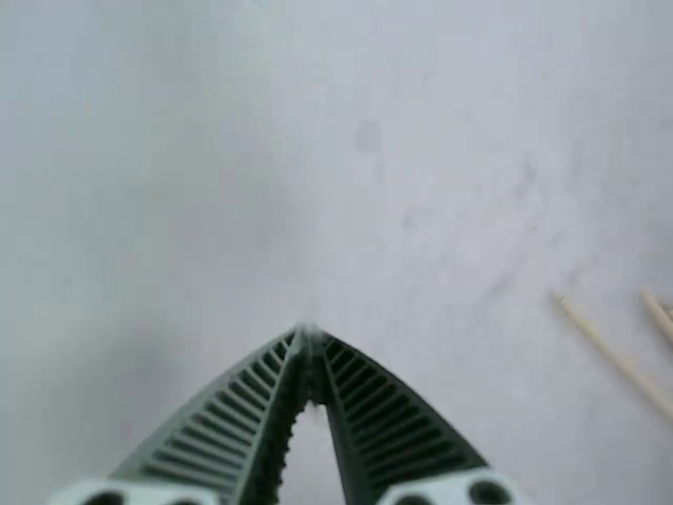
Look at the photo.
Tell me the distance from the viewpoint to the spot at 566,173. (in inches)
The spot at 566,173 sits 8.1 inches from the camera.
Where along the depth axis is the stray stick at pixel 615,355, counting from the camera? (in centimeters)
From the lens, the stray stick at pixel 615,355 is about 19.3 centimeters away.
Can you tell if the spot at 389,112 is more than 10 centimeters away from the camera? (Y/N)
Y.
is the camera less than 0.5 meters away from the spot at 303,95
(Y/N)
Y.
